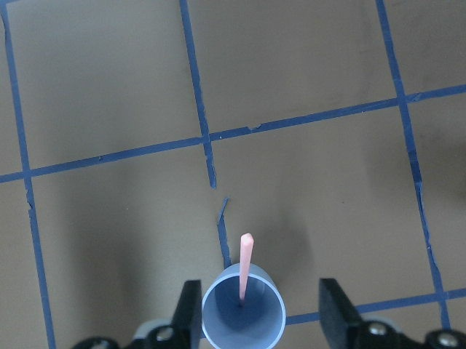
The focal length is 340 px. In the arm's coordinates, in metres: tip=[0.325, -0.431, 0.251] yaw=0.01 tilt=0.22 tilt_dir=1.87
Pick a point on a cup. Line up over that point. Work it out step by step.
Cup: pixel (253, 325)
Going straight down, the gripper lands at: (259, 243)
Gap right in the picture ≈ -0.010 m
Gap up in the picture ≈ -0.084 m
Picture right, in the arm's axes = (cos(yaw), sin(yaw)) = (cos(0.01), sin(0.01)) = (1.000, 0.010)
Picture up, in the arm's axes = (-sin(yaw), cos(yaw)) = (-0.010, 1.000)
Move = gap right * picture right + gap up * picture up = -0.010 * (1.000, 0.010) + (-0.084) * (-0.010, 1.000) = (-0.009, -0.084) m
Goal = tip + move = (0.325, -0.431) + (-0.009, -0.084) = (0.316, -0.515) m
Distance to move = sqrt((-0.009)^2 + (-0.084)^2) = 0.084 m
Lined up before the move (within 0.02 m)? 0.084 >= 0.02, so no
